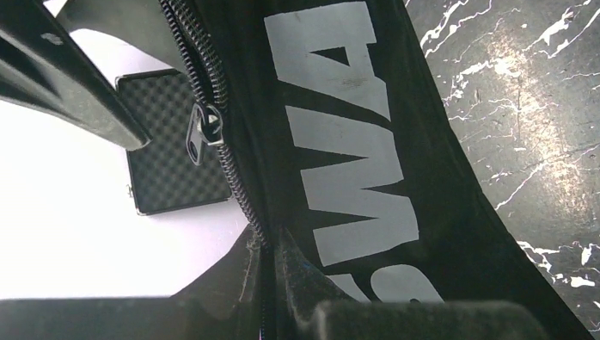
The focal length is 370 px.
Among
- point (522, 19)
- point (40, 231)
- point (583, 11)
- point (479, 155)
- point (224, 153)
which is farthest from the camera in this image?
point (40, 231)

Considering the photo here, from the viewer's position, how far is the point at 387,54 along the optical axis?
0.580 ft

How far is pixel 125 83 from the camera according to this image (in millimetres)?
754

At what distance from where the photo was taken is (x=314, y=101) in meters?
0.16

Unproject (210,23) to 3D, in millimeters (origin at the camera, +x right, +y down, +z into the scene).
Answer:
(-30, -48, 122)

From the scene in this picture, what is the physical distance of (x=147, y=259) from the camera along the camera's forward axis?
72.1 centimetres

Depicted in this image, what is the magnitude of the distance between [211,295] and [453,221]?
0.15 meters

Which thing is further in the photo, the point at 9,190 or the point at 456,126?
the point at 9,190

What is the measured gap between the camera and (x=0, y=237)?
63.7 centimetres

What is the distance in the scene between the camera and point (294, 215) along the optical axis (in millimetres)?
148

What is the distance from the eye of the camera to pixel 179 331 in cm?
3.0

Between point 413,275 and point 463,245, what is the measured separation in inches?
1.36

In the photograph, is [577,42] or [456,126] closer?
[577,42]

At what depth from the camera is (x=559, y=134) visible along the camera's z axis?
264 millimetres

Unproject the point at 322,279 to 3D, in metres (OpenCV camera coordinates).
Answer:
(0.005, 0.026, 0.089)

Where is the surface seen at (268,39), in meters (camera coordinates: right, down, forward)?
(-0.013, -0.051, 0.148)

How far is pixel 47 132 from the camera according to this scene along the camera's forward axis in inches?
28.51

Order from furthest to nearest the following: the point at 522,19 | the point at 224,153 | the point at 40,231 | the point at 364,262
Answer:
the point at 40,231
the point at 522,19
the point at 364,262
the point at 224,153

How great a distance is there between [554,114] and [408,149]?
150mm

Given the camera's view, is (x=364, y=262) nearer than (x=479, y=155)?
Yes

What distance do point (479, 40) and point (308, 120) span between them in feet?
0.71

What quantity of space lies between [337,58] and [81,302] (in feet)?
0.49

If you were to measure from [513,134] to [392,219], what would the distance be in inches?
6.75
